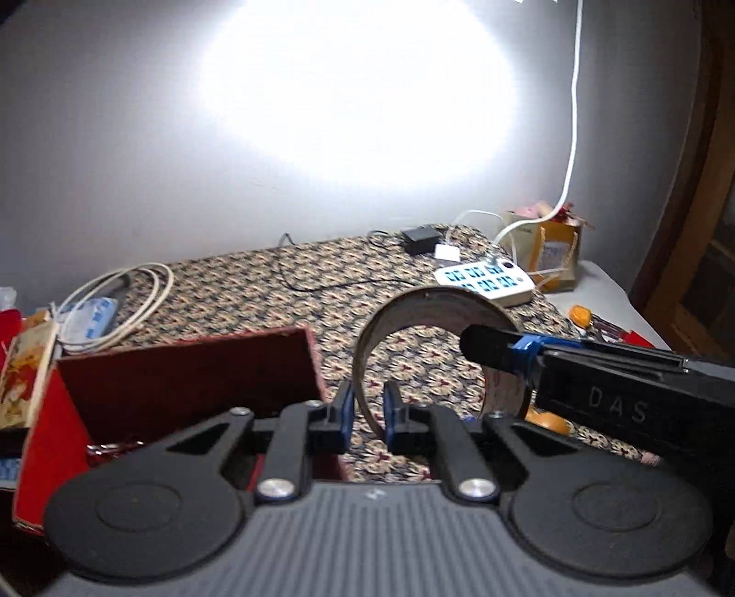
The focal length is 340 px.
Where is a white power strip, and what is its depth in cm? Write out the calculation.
Position in the image: (501, 280)
Endpoints: (455, 265), (532, 292)
Apparent size = √((532 − 455)² + (292 − 265)²) = 82 px
Physical size ≈ 13.8 cm
Distance from the camera = focal length × physical size / apparent size = 340 × 13.8 / 82 = 57.2 cm
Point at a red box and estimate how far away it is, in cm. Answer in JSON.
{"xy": [144, 394], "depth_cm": 28.3}
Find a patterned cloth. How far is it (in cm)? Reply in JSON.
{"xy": [233, 293], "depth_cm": 53.0}
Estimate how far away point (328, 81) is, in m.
0.503
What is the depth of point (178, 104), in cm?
43.6
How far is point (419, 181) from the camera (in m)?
0.672
